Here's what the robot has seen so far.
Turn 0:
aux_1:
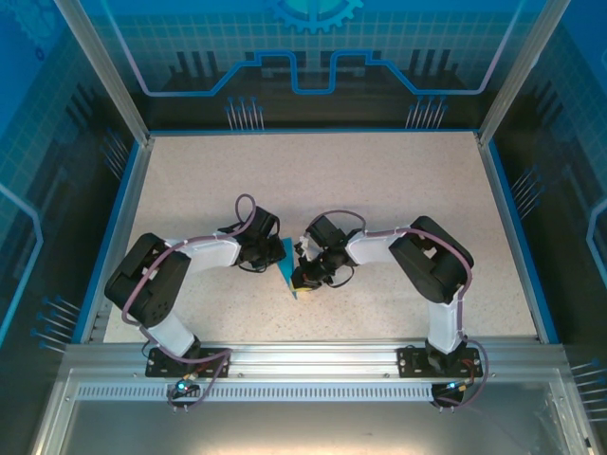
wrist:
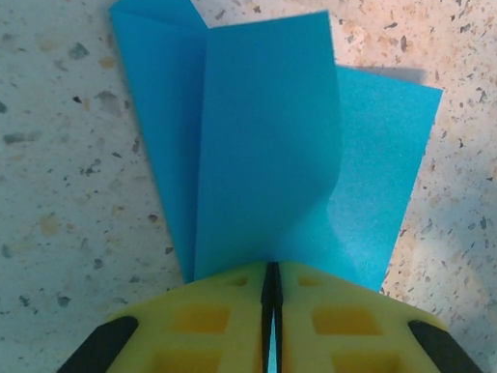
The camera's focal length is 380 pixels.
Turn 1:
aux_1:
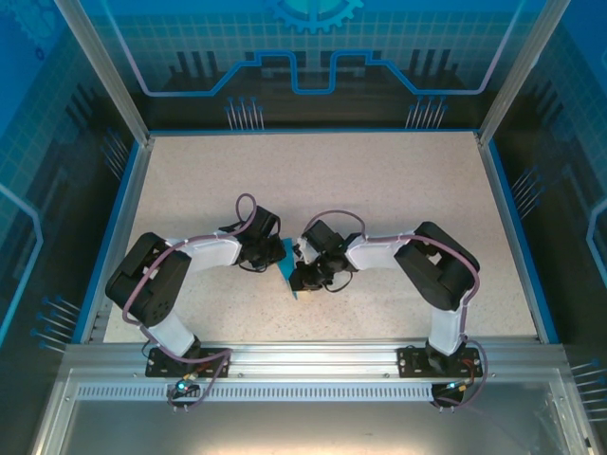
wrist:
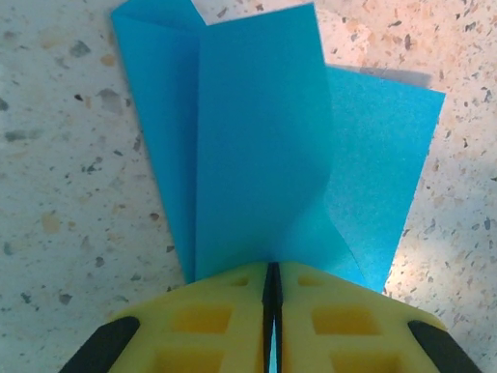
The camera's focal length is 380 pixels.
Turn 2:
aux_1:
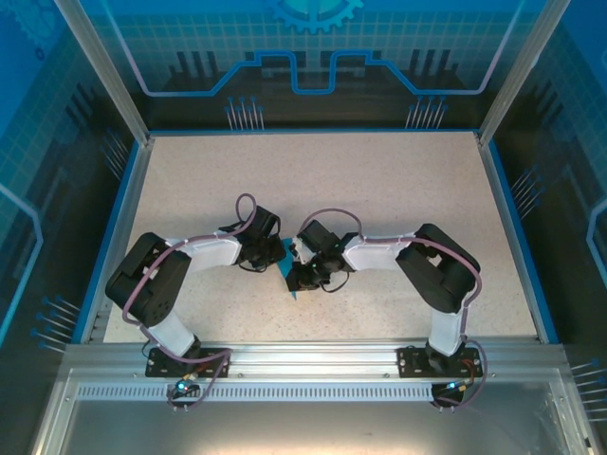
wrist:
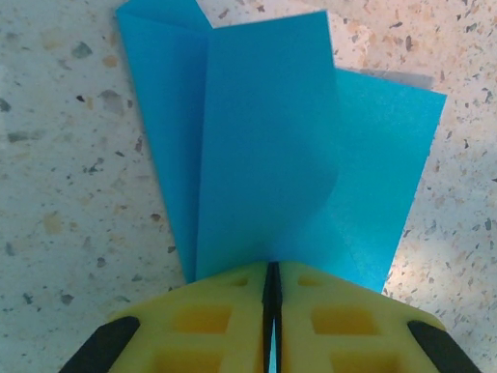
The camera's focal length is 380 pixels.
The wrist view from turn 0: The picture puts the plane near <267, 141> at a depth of three inches.
